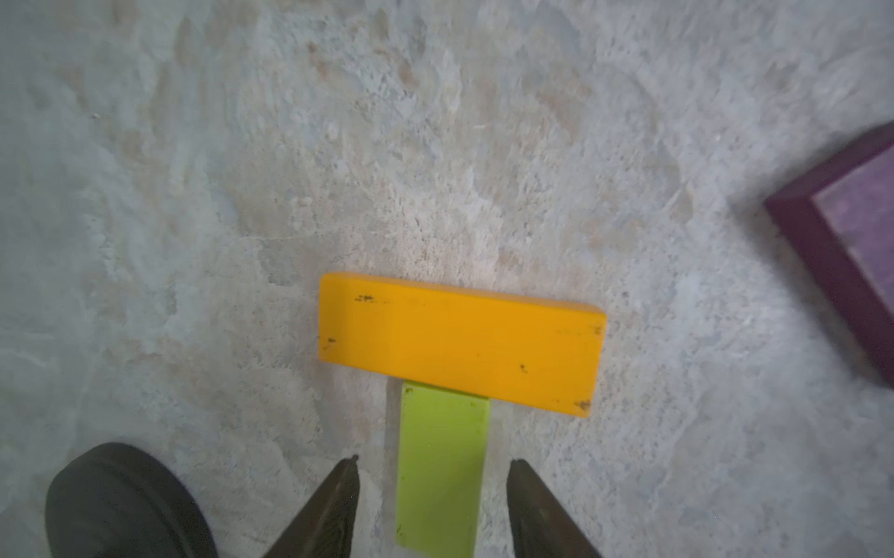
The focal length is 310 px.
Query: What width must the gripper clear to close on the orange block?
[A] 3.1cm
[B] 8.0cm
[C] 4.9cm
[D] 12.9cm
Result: A
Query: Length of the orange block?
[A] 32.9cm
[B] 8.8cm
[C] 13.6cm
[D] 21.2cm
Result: B
